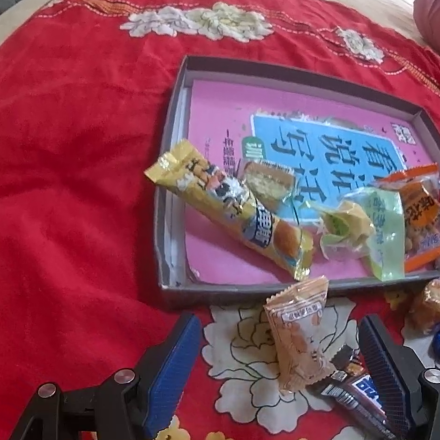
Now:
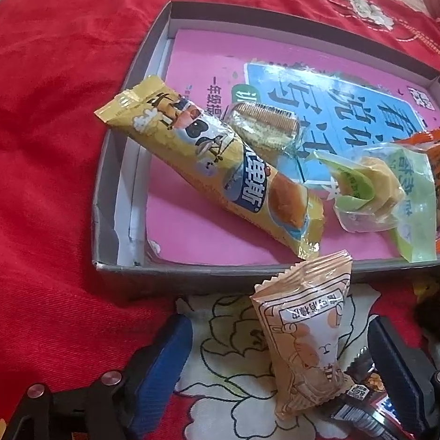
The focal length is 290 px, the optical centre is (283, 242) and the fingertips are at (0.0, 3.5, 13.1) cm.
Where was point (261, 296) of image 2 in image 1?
[270, 306]
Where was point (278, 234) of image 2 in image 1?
[280, 262]
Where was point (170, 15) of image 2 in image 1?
[186, 68]
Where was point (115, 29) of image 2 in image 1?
[139, 79]
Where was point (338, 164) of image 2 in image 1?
[323, 210]
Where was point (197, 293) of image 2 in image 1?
[225, 303]
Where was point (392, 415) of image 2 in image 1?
[364, 394]
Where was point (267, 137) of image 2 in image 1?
[272, 191]
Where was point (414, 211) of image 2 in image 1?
[385, 240]
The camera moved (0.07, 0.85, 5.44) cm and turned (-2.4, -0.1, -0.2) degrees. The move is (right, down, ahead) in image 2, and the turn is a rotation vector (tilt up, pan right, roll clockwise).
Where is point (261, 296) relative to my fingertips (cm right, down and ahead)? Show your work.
Same point in image 1: (270, 306)
Lens distortion: small
Corrected for the turn = (270, 306) rotated by (2.4, 0.1, 0.2) degrees = (270, 293)
Shift in x = 270 - 261 = 9 px, too small to triangulate
Depth by eye ~ 8.7 cm
Right of the camera = (x - centre x) * depth / focal length = (261 - 283) * 8.7 / 290 = -0.7 cm
Down from the camera = (y - centre y) * depth / focal length = (296 - 242) * 8.7 / 290 = 1.6 cm
Offset = (right, down, depth) - fingertips = (-0.7, 1.6, 8.7) - (0.0, 3.5, 13.1) = (-0.7, -1.9, -4.4) cm
Would closing now pinch that exact spot? no
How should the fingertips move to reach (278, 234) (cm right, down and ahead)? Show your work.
Same point in image 1: (280, 262)
Lens distortion: too large to triangulate
Depth by eye ~ 12.9 cm
Right of the camera = (x - centre x) * depth / focal length = (278 - 283) * 12.9 / 290 = -0.2 cm
Down from the camera = (y - centre y) * depth / focal length = (234 - 242) * 12.9 / 290 = -0.4 cm
Offset = (right, down, depth) - fingertips = (-0.2, -0.4, 12.9) - (0.0, 3.5, 13.1) = (-0.2, -3.9, -0.2) cm
Would closing now pinch that exact spot? no
